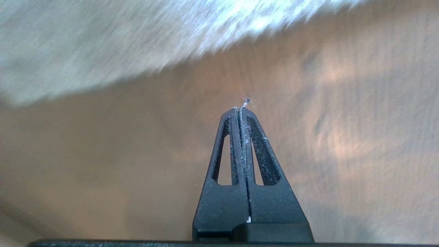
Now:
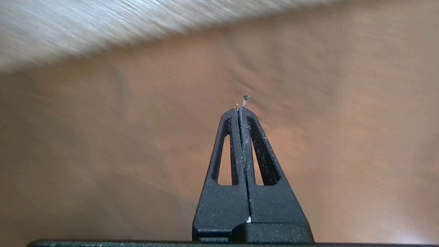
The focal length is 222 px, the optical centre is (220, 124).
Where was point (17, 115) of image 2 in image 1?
[183, 119]
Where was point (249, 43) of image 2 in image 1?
out of view
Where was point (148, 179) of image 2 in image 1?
[333, 200]
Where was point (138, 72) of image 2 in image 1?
[403, 52]
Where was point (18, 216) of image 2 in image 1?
[158, 217]
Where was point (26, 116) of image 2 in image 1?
[194, 121]
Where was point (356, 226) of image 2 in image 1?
out of view
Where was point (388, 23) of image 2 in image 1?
out of view
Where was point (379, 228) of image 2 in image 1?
out of view
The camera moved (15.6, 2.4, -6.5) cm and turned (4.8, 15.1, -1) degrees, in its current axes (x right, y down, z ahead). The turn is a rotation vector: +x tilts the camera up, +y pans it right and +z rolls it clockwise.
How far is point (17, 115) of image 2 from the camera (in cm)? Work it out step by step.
In image 1: (183, 119)
Lens distortion: small
With the camera's turn undone = (183, 119) rotated by (-4.8, -15.1, 1) degrees = (118, 137)
Disparity in x = 118 - 17 = 101 px
Pixels from centre = 118 - 220 = -102 px
Depth = (focal length × move right - pixels from centre × move ahead) / disparity = (222 × 15.6 - (-102) × (-6.5)) / 101 = (3463.2 - 663) / 101 = 2800.2 / 101 = 27.7 cm
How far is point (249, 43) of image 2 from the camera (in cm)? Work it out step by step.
In image 1: out of view, so can't triangulate
Estimated depth ≈ 19.9 cm
